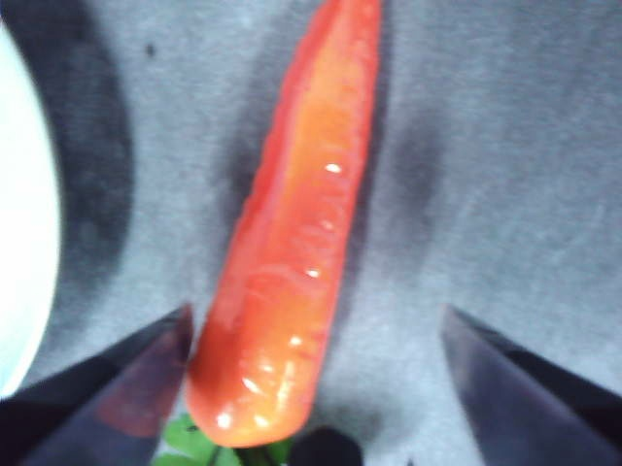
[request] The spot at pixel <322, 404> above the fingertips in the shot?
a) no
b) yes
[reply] a
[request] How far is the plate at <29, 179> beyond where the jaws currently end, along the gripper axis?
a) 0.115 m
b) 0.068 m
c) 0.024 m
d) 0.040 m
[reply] c
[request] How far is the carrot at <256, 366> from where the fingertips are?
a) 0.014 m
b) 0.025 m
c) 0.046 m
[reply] b
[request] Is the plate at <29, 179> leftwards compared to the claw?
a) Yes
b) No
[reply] a
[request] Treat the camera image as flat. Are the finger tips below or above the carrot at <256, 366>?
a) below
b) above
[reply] b
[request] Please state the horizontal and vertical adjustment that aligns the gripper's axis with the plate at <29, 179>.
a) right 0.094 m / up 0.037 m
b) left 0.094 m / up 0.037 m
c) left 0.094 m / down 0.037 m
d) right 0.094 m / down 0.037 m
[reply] b
